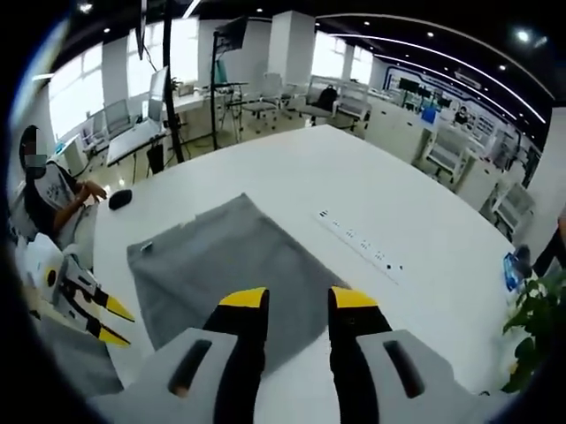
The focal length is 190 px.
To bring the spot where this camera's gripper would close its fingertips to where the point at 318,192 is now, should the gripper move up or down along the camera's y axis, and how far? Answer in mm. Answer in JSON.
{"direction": "up", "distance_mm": 95}

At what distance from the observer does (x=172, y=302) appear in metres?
0.25

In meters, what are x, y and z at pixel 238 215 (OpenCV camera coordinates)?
(-0.132, 0.022, 0.435)

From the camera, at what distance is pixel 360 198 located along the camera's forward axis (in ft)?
1.71

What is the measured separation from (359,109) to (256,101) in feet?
6.02

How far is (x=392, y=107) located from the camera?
2.47m

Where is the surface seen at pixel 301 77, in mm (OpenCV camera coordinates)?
(206, -3372, 4045)

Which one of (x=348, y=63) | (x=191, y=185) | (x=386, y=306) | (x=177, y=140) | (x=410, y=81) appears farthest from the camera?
(x=348, y=63)

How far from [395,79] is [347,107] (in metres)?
4.50

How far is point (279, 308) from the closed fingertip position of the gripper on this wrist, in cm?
19.7

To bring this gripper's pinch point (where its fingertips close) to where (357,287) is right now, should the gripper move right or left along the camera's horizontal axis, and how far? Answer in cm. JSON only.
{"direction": "right", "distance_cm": 11.1}

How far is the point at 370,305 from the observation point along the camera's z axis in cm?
8.2

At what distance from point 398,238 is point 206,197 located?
51.6cm

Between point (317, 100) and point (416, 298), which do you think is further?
point (317, 100)

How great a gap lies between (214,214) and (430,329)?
0.55 metres

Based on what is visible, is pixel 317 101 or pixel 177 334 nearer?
pixel 177 334

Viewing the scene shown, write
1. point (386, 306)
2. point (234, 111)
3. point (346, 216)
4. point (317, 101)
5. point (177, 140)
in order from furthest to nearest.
point (234, 111) → point (317, 101) → point (177, 140) → point (346, 216) → point (386, 306)

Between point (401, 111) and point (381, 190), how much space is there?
8.870 feet

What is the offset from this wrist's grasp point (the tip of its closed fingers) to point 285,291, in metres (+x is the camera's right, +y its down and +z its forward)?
(-0.026, 0.096, 0.179)

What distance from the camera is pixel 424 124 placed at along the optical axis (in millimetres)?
1991

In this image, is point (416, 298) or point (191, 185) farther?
point (191, 185)

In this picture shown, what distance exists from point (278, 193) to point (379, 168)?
443 mm

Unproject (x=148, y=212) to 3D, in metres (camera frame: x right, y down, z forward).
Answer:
(-0.405, 0.018, 0.405)

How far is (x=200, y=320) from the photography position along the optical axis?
24.2 cm

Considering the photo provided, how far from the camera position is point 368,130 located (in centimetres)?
253.6

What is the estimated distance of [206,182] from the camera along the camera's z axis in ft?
1.71

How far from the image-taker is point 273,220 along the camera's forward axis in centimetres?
43.1
